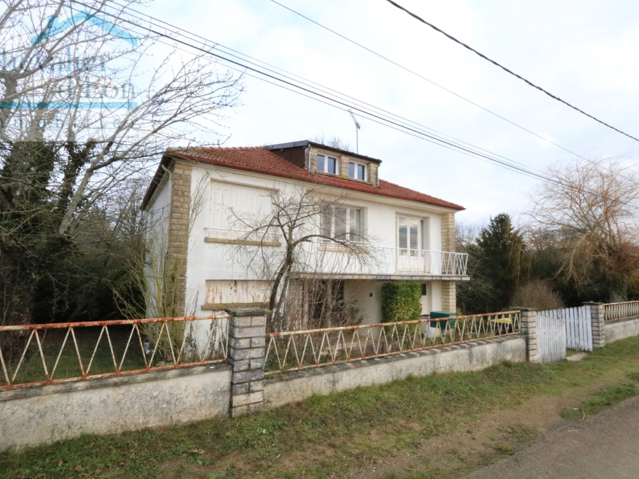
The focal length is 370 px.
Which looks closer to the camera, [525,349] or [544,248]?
[525,349]

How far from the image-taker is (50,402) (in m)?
3.54

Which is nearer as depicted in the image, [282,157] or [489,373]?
[489,373]

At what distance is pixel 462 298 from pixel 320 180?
1264cm

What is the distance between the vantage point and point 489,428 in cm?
477

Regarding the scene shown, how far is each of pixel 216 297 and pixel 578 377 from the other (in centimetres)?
801

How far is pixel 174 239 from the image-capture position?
26.9ft

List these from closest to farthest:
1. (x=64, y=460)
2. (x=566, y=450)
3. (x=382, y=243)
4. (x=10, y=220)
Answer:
(x=64, y=460) < (x=566, y=450) < (x=10, y=220) < (x=382, y=243)

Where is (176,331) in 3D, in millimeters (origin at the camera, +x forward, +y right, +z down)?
(6962, -2714, 1745)

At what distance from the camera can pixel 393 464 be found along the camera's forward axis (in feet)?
12.4

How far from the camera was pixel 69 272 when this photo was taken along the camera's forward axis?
442 inches

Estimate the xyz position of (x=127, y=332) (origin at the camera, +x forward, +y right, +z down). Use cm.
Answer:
(1211, -632, 307)

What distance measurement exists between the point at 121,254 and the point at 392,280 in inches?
320

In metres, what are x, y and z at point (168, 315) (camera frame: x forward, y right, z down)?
(7.26, -2.97, 1.51)

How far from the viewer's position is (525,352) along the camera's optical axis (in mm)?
8129

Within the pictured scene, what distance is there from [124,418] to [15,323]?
16.1ft

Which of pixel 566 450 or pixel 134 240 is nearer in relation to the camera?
pixel 566 450

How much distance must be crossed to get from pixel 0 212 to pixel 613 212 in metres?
20.1

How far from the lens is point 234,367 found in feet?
14.7

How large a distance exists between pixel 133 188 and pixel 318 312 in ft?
21.3

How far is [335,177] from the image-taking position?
12.0m

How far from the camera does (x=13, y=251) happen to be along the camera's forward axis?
269 inches

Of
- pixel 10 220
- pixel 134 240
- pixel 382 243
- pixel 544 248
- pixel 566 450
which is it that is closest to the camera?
pixel 566 450
